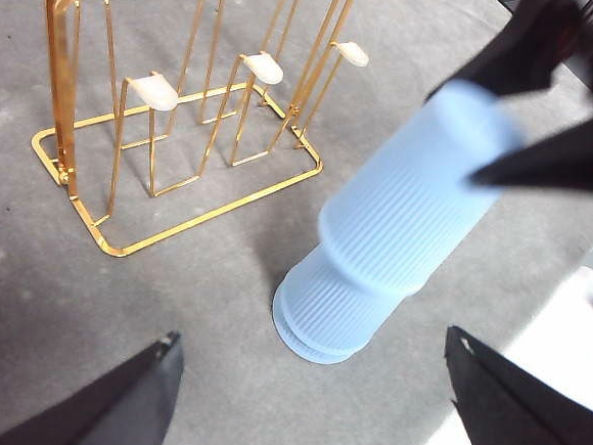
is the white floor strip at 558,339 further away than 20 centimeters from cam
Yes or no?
yes

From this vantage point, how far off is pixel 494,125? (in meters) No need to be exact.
Close to 0.23 meters.

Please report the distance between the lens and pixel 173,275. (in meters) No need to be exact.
Around 0.36 meters.

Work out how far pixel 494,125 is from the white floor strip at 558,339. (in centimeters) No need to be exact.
34 centimeters or so.

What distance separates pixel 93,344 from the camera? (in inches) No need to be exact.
Estimated at 13 inches.

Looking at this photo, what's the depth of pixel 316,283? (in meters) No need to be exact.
Close to 0.32 meters.

